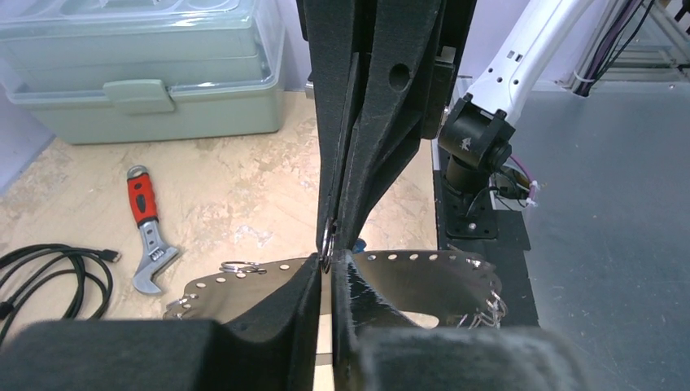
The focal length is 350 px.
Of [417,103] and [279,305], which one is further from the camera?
[417,103]

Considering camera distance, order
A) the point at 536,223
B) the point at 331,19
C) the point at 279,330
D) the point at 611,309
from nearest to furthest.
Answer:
the point at 279,330
the point at 331,19
the point at 611,309
the point at 536,223

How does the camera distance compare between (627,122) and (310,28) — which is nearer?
(310,28)

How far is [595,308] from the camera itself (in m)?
0.422

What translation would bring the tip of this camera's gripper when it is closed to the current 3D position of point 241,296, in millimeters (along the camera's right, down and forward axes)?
(-42, 20, 11)

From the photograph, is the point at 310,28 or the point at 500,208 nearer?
the point at 310,28

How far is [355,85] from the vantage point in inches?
5.34

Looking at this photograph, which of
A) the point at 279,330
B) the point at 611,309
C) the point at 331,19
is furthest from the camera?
the point at 611,309

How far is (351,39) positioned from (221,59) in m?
0.465

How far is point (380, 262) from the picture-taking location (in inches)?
6.15

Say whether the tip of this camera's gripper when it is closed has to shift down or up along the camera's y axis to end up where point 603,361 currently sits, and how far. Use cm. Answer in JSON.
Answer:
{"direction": "down", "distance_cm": 15.7}

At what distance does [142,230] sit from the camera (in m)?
0.507

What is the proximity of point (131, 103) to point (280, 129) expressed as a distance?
0.240 meters

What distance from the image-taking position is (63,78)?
0.530 meters

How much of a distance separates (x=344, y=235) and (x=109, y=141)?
660 mm

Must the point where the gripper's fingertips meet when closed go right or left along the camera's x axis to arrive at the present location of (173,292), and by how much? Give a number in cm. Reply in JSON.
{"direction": "left", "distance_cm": 22.4}

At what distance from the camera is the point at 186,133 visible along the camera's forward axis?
621 millimetres

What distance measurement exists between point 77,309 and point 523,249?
58.9cm

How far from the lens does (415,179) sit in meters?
0.565

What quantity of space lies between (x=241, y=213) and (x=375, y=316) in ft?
1.589

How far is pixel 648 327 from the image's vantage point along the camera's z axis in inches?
16.01

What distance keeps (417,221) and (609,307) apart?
257 mm

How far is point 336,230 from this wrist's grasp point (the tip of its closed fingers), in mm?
11

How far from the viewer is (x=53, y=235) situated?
0.519 m

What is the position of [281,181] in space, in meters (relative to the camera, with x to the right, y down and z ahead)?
(-0.112, -0.028, 0.572)

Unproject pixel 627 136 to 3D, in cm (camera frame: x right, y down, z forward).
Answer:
(48.5, -10.9, 60.5)

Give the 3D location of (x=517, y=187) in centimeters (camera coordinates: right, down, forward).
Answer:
(25.2, -1.6, 52.4)
